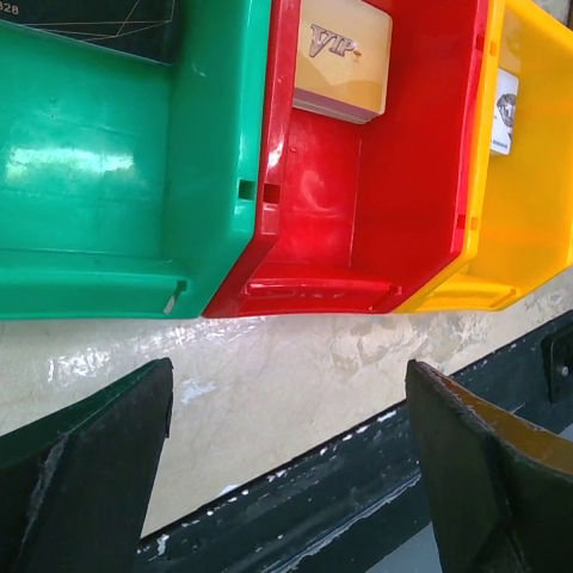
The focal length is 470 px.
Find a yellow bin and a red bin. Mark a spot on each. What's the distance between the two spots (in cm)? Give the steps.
Yellow bin: pixel (524, 197), depth ≈ 32.4 cm
Red bin: pixel (362, 203), depth ≈ 28.4 cm
Difference across the image ≈ 11.9 cm
Depth difference = 32.4 − 28.4 = 4.0 cm
Straight-line distance = √(difference across the image² + depth difference²) = √(11.9² + 4.0²) = 12.6 cm
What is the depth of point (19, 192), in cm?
18.8
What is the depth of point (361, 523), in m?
0.330
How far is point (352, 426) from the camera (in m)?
0.323
